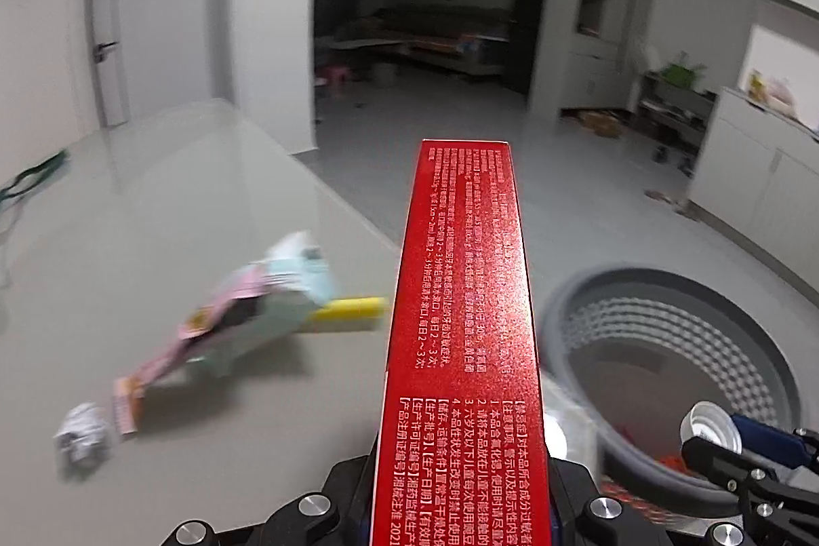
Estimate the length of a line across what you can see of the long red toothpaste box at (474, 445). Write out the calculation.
Physical size ≈ 3.5 cm
Opposite edges: (378, 444), (545, 447)
Apparent size = √((545 - 378)² + (447 - 444)²) = 167 px
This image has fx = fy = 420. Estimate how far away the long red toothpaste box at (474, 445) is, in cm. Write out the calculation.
Depth = focal length × physical size / apparent size = 420 × 3.5 / 167 = 8.8 cm
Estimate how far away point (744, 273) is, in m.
1.816
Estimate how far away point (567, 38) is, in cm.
272.7
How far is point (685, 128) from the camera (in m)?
3.082
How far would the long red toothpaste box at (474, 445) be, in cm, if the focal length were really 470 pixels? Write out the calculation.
Depth = focal length × physical size / apparent size = 470 × 3.5 / 167 = 9.9 cm
